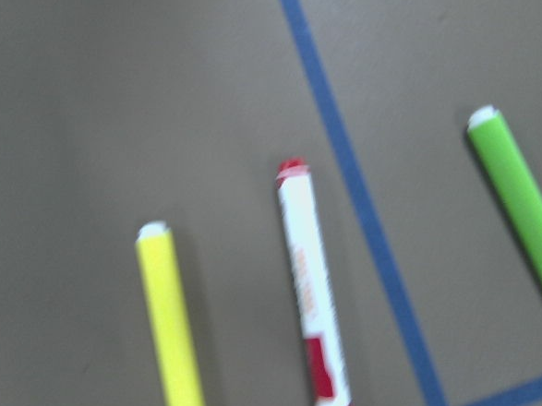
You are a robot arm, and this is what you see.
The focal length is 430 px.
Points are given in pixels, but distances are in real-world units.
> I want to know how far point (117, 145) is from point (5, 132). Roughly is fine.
about 6 cm
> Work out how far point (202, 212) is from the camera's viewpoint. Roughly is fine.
about 21 cm
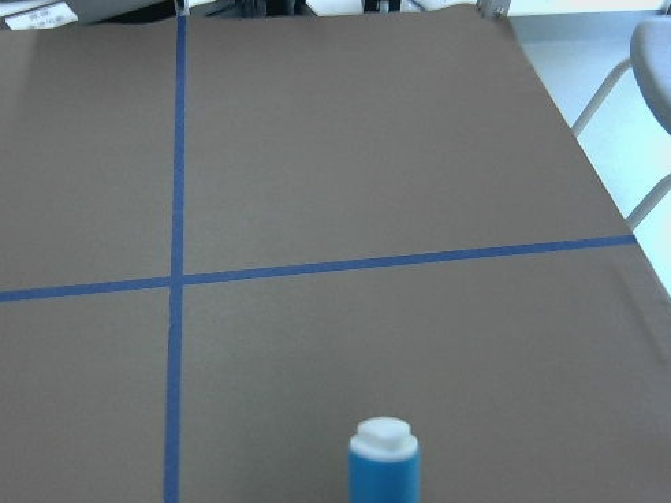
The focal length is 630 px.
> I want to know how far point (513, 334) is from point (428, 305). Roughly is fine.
about 7 cm
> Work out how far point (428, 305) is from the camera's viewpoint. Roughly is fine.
about 54 cm
